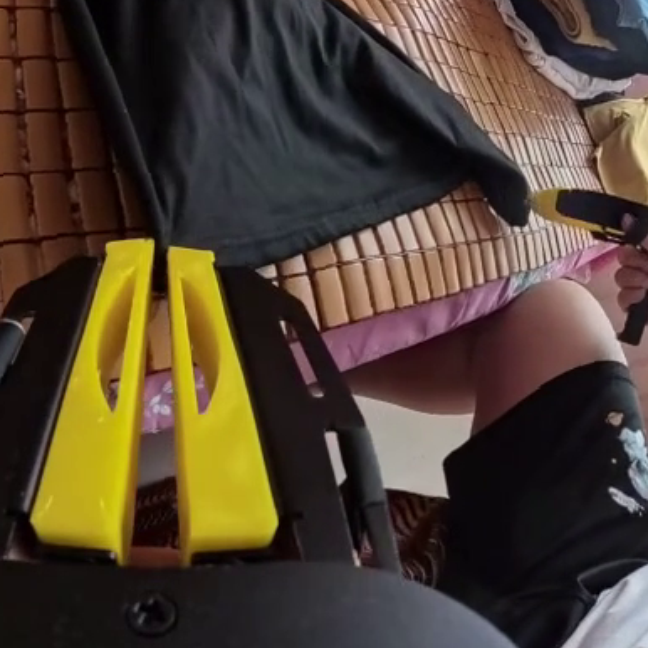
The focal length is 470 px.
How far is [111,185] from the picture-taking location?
0.224 m

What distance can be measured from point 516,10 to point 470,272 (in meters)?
0.490

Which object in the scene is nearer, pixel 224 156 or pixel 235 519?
pixel 235 519

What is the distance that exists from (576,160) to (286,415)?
739 millimetres

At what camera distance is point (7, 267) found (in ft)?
0.609

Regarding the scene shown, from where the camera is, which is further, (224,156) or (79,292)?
(224,156)

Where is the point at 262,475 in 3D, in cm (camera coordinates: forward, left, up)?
(7.4, 0.9, -2.4)

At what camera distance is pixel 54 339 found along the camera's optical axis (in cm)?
8.0

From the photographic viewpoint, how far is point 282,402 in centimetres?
8.5

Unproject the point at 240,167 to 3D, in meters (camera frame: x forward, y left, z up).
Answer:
(0.260, 0.046, 0.090)

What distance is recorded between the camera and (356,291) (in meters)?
0.320

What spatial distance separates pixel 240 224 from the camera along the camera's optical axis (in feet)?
0.867

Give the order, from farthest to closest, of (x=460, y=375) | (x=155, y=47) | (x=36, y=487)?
(x=460, y=375) > (x=155, y=47) > (x=36, y=487)

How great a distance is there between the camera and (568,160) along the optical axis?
0.634 m

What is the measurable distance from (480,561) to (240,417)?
37.4 cm

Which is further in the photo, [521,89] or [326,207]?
[521,89]

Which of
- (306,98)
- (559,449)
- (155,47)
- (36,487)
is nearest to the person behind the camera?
(36,487)

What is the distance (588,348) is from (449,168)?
0.229 metres

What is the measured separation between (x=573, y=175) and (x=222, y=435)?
70.9cm

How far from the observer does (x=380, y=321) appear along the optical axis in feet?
1.147

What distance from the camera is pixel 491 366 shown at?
51.2cm

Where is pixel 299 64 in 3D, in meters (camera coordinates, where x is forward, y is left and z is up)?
(0.289, 0.008, 0.171)

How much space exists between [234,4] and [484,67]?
0.390m
